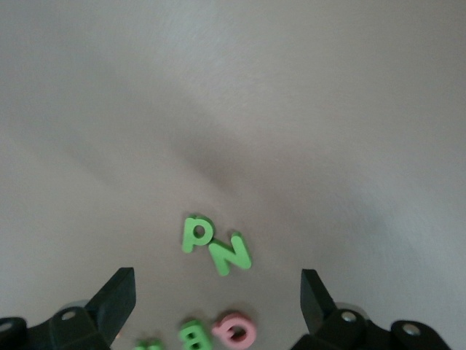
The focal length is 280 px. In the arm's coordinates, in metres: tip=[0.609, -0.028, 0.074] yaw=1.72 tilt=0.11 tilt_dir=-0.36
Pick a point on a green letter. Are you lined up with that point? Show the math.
Green letter: at (222, 254)
Where the gripper would land: (228, 232)
Gap right in the picture ≈ -0.006 m
Gap up in the picture ≈ -0.018 m
Picture right, in the arm's axes = (cos(yaw), sin(yaw)) = (cos(1.72), sin(1.72)) = (-0.149, 0.989)
Picture up, in the arm's axes = (-sin(yaw), cos(yaw)) = (-0.989, -0.149)
Move = gap right × picture right + gap up × picture up = -0.006 × (-0.149, 0.989) + (-0.018) × (-0.989, -0.149) = (0.019, -0.003) m
New position = tip + move = (0.609, -0.028) + (0.019, -0.003) = (0.628, -0.031) m
Length of the move = √(0.019² + (-0.003)²) = 0.019 m
Lined up (within 0.02 m)? 0.019 < 0.02, so yes
